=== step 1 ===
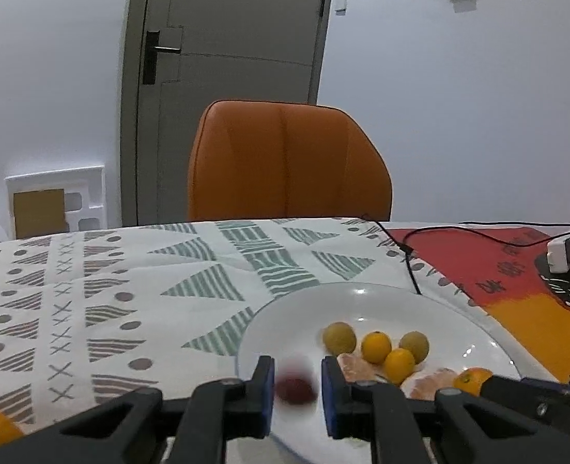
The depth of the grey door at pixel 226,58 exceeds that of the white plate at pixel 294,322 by 124.4 cm.
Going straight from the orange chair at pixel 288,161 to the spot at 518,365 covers 64.3 cm.
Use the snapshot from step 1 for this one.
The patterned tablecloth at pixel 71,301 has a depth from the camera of 31.6 cm.
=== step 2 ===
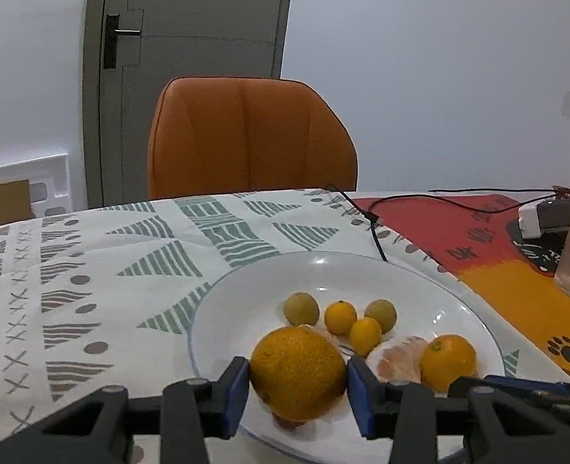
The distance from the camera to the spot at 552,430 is 6.1 cm.
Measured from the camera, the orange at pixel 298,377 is 13.4 cm away.
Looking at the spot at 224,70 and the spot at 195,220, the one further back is the spot at 224,70.
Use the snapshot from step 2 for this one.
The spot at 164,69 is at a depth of 146.4 cm.
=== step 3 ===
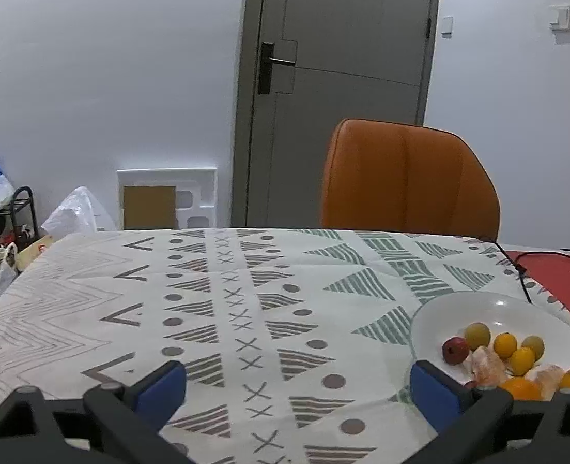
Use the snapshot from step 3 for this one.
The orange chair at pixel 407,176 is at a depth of 86.2 cm.
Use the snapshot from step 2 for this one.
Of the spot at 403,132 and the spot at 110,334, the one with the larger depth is the spot at 403,132.
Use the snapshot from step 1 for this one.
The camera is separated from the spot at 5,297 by 30.6 cm.
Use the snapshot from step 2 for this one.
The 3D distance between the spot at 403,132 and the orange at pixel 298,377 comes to 109.3 cm.
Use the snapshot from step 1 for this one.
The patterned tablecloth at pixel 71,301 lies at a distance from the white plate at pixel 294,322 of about 20.9 cm.
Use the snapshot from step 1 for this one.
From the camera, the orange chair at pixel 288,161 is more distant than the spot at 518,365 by 54.7 cm.
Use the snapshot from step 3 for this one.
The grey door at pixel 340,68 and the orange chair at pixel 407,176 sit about 96.2 cm from each other.
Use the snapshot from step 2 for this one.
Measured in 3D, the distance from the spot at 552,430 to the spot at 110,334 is 27.0 cm.
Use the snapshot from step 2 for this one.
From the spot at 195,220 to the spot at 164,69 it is 129.4 cm.
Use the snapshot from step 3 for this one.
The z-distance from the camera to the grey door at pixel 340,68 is 160.8 cm.
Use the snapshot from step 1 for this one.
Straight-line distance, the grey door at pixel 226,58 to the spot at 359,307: 149.9 cm.
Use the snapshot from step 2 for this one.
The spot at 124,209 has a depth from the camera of 45.7 cm.
